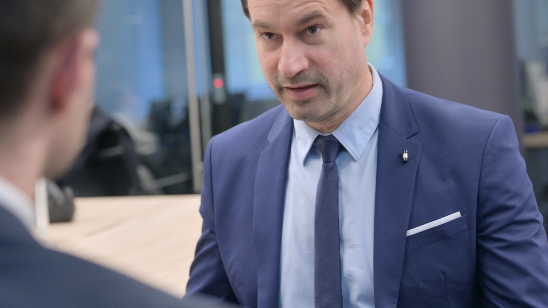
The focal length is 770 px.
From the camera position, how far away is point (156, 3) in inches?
195

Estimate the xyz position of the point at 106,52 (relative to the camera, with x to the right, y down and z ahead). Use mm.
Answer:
(-1112, -673, 5007)

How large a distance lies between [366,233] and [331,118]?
23 cm

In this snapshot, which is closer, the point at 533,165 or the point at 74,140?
the point at 74,140

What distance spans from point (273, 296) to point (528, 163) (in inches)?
134

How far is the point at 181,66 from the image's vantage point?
16.1 feet

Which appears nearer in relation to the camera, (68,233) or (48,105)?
(48,105)

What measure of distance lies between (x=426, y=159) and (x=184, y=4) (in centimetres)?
355

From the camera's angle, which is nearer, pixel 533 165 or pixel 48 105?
pixel 48 105

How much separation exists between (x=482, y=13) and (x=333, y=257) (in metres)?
2.44

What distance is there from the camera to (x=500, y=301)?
134cm

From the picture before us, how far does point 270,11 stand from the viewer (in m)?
1.50

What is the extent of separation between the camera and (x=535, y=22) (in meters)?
4.47

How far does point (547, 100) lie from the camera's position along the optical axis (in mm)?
4503

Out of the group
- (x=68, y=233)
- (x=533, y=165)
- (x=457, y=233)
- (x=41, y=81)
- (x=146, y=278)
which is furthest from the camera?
(x=533, y=165)

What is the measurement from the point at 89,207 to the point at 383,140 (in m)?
1.90

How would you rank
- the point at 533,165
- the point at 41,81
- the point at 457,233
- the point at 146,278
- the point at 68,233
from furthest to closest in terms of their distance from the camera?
the point at 533,165 > the point at 68,233 > the point at 146,278 > the point at 457,233 > the point at 41,81

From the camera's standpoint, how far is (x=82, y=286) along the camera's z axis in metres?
0.49

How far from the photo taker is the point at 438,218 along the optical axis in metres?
1.40

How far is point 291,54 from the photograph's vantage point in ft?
4.91

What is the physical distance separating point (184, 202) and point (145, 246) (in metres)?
0.76

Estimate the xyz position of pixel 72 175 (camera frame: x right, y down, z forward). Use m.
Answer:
(-0.95, 0.10, 3.56)

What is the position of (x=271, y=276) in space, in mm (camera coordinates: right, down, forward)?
(-5, 232, 1463)
